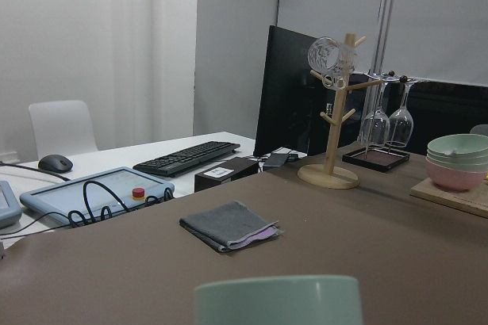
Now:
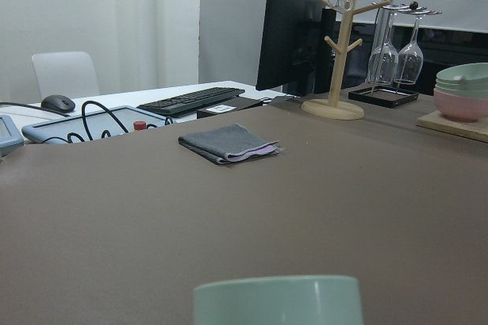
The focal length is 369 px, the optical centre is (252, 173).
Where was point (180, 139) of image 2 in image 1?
[181, 221]
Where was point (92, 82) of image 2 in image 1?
[88, 132]
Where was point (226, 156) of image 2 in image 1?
[228, 244]
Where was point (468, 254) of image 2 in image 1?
out of view
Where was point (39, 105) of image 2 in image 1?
[36, 165]
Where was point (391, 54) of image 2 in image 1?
[383, 120]
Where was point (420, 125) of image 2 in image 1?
[413, 195]
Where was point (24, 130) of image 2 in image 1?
[22, 198]
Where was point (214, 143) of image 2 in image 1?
[215, 227]
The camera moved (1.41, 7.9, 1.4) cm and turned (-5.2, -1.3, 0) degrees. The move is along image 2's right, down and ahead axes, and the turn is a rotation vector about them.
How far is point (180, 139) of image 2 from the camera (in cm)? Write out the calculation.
Same point in image 1: (181, 221)
Lens distortion: small
With the camera's turn undone = (181, 221) rotated by (5.2, 1.3, 0) degrees = (190, 187)
Disparity in y = 187 − 139 = 48 px
Pixels from centre = 187 − 173 = 14 px
Depth = (focal length × move down − pixels from centre × move ahead) / disparity = (369 × 7.9 − 14 × 1.4) / 48 = (2915.1 − 19.6) / 48 = 2895.5 / 48 = 60.3 cm
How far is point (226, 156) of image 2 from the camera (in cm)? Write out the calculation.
Same point in image 1: (228, 244)
Lens distortion: small
With the camera's turn undone = (228, 244) rotated by (5.2, 1.3, 0) degrees = (237, 210)
Disparity in y = 210 − 156 = 54 px
Pixels from centre = 210 − 173 = 37 px
Depth = (focal length × move down − pixels from centre × move ahead) / disparity = (369 × 7.9 − 37 × 1.4) / 54 = (2915.1 − 51.8) / 54 = 2863.3 / 54 = 53.0 cm
